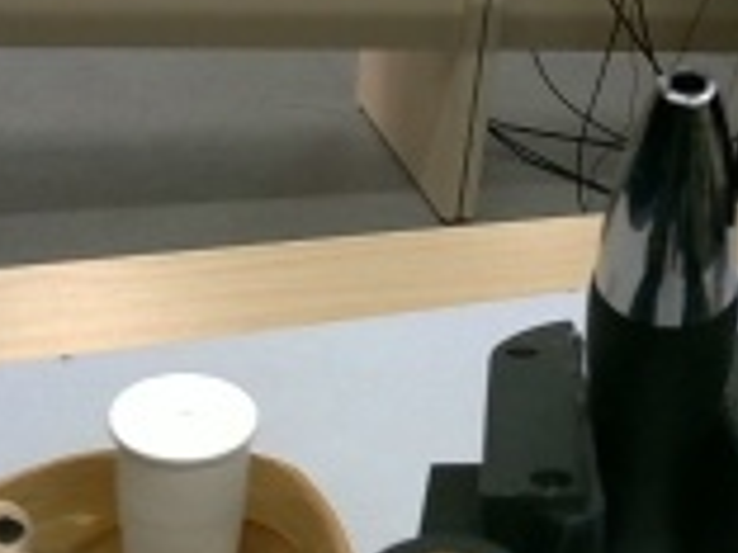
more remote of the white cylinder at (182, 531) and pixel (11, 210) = pixel (11, 210)
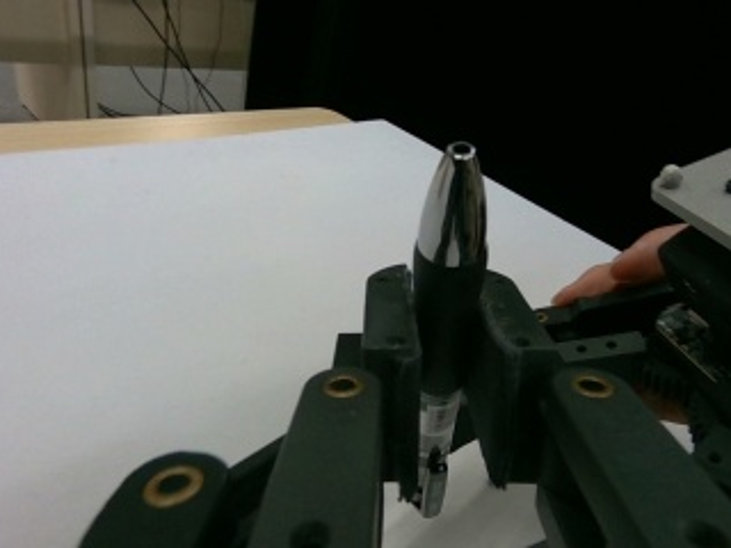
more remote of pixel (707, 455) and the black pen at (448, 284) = pixel (707, 455)
